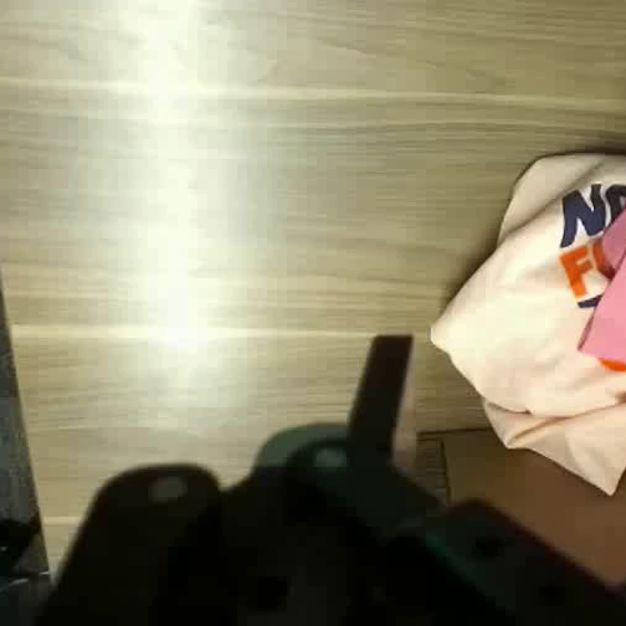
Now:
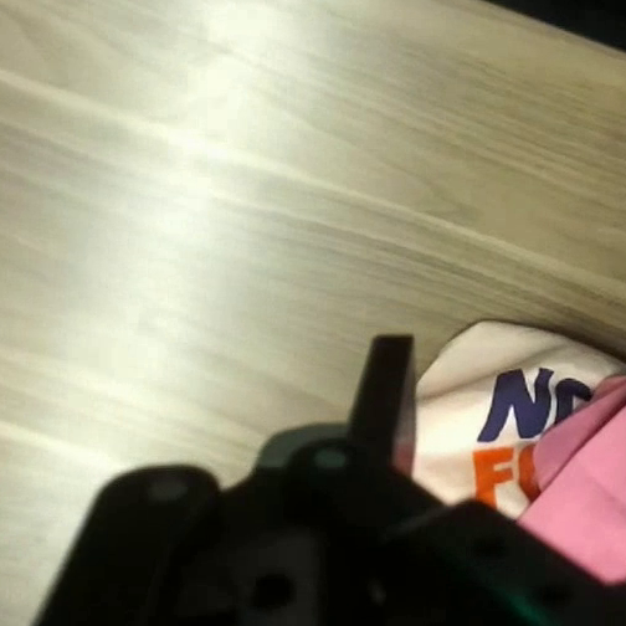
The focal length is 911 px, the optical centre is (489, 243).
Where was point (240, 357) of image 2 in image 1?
[365, 235]
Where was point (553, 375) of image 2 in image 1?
[601, 187]
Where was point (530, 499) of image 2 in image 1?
[609, 278]
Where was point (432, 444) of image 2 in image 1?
[527, 260]
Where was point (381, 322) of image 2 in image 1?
[462, 181]
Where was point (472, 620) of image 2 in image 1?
on the gripper
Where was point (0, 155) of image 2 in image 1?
[145, 145]
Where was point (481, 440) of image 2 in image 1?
[562, 246]
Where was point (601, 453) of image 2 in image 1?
out of view
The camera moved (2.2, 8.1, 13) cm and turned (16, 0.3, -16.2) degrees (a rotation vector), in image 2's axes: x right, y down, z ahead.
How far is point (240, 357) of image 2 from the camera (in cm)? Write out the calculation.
Same point in image 1: (365, 235)
Lens distortion: small
With the camera's turn undone = (365, 235) rotated by (-16, -0.3, 16.2) degrees = (327, 455)
Parallax in y = 455 - 357 = 98 px
Pixels from centre = 455 - 243 = 212 px
Depth = (focal length × move down - pixels from centre × move ahead) / parallax = (911 × 8.1 - 212 × 13) / 98 = (7379.1 - 2756) / 98 = 4623.1 / 98 = 47.2 cm
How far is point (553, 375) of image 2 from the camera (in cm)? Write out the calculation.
Same point in image 1: (601, 187)
Lens distortion: small
With the camera's turn undone = (601, 187) rotated by (-16, -0.3, 16.2) degrees = (574, 475)
Parallax in y = 475 - 375 = 100 px
Pixels from centre = 475 - 243 = 232 px
Depth = (focal length × move down - pixels from centre × move ahead) / parallax = (911 × 8.1 - 232 × 13) / 100 = (7379.1 - 3016) / 100 = 4363.1 / 100 = 43.6 cm
